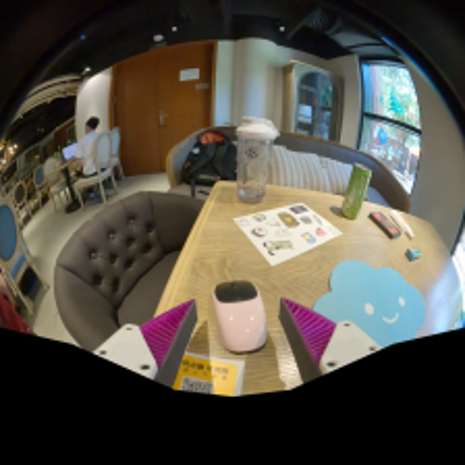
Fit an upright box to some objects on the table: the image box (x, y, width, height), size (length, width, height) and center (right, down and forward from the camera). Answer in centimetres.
pink computer mouse: [212, 280, 56, 73]; [9.3, 5.7, 3.2]; [0.9, 10.4, 20.9] cm

